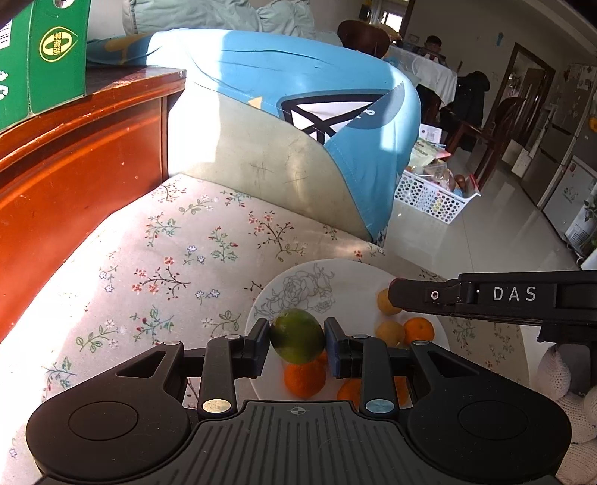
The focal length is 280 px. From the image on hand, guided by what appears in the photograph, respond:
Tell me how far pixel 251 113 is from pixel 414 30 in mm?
4731

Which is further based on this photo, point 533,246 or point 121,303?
point 533,246

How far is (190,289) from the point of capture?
0.25 m

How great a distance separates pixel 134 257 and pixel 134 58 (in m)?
0.30

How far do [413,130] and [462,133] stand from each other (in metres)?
1.77

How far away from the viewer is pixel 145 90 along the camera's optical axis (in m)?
0.23

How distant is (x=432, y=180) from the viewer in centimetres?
105.4

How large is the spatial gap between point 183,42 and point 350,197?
0.30 metres

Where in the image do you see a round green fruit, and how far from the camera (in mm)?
(297,335), 135 mm

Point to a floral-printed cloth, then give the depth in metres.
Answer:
(179, 261), 0.271 metres

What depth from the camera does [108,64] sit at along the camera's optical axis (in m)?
0.28

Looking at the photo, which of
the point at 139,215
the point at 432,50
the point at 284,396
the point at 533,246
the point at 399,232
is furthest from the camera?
the point at 432,50

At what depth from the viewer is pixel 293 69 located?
0.818 ft

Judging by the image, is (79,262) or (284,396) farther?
(79,262)

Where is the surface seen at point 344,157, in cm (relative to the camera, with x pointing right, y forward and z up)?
(5.0, 29.1, 11.0)

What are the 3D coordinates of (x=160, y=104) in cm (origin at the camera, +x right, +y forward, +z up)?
(-17.9, 28.7, 19.7)

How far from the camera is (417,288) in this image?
0.500 feet

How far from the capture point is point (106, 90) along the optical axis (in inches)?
7.16

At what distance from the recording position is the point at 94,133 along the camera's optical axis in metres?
0.21

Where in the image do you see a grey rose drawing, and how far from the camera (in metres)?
(299, 284), 0.272 metres
